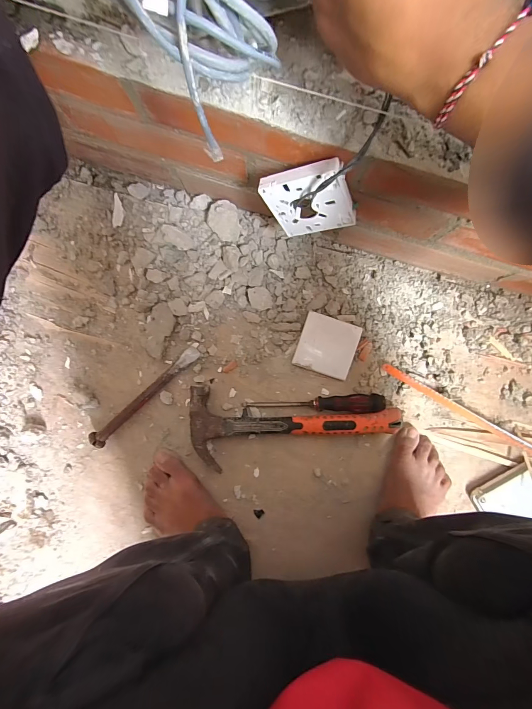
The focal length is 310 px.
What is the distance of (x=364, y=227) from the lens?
42.2 cm

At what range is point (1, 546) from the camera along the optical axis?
1.611 feet

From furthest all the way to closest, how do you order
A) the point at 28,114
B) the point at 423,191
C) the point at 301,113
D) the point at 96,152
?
the point at 96,152, the point at 423,191, the point at 301,113, the point at 28,114

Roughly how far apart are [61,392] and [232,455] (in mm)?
285

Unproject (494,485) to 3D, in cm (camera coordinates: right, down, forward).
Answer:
(34.1, 19.6, 46.9)

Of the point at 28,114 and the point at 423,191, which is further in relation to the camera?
the point at 423,191

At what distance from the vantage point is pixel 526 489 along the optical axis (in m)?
0.46

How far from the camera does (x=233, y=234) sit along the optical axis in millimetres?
465

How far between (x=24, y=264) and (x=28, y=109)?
44.8cm

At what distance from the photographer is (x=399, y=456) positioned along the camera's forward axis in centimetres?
46.4

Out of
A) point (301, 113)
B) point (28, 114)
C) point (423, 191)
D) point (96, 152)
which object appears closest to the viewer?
point (28, 114)

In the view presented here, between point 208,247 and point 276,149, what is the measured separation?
0.19m

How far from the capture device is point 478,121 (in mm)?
148

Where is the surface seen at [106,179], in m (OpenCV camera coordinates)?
(-0.248, -0.272, 0.488)

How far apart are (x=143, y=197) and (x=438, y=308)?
48.1 cm

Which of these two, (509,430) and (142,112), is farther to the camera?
(509,430)

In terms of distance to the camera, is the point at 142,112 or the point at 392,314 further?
the point at 392,314

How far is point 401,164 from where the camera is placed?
0.29 metres

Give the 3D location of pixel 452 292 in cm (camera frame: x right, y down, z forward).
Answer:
(28.5, -9.5, 48.2)

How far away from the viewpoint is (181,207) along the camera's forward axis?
0.47 meters

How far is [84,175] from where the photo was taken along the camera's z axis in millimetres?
481

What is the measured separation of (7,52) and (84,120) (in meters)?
0.34

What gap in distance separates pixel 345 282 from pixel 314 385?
0.17 metres
